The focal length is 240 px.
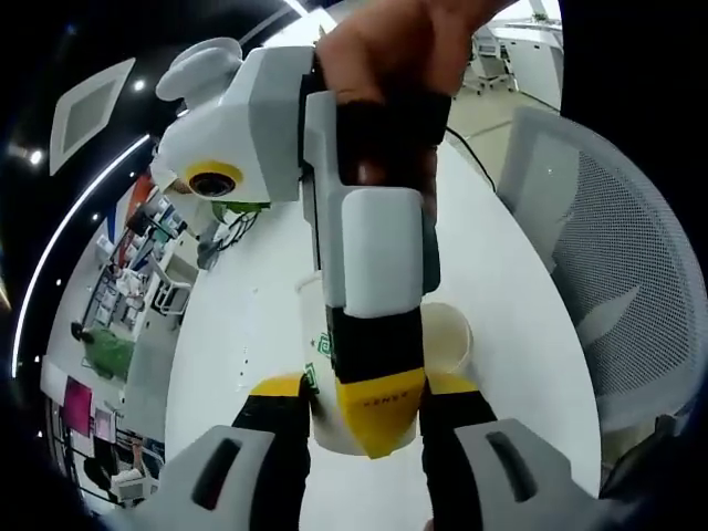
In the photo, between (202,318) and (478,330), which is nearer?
(478,330)

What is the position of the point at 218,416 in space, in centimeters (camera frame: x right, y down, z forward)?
(-34.3, 36.4, 40.1)

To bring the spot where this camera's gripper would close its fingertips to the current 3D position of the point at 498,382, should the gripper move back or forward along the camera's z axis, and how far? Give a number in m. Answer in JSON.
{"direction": "forward", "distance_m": 0.095}

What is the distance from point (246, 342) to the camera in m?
0.491

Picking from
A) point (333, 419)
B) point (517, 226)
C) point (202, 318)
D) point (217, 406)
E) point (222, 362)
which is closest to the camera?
point (333, 419)

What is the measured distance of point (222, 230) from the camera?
3.438 feet

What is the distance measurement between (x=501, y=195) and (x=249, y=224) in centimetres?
89.7

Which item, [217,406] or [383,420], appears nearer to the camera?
[383,420]

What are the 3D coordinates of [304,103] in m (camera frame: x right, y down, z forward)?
(-0.019, -0.055, 0.064)

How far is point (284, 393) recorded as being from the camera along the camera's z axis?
8.0 cm

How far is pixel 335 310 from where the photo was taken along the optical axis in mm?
63

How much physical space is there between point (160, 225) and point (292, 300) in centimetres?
416.9

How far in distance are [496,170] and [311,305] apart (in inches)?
70.92

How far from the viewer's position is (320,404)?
0.089 metres

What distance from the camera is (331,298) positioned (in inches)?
2.47

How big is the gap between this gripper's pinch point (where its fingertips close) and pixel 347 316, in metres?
0.071

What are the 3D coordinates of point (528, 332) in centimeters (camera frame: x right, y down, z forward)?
(21.1, 8.3, 23.0)

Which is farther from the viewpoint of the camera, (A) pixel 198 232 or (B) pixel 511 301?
(A) pixel 198 232

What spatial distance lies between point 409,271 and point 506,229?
347 millimetres

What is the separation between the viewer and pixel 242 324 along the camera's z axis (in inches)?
21.06

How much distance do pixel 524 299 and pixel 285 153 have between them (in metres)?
0.314

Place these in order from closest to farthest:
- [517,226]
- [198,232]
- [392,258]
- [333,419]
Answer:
[392,258] < [333,419] < [517,226] < [198,232]

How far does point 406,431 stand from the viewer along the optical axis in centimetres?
7.7

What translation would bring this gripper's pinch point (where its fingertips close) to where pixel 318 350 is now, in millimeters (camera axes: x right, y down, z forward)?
(-16, -14, -28)

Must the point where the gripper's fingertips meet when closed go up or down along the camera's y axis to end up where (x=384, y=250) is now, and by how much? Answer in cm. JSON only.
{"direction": "up", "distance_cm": 5.4}

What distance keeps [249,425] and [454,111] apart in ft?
9.932

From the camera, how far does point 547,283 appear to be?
0.244m
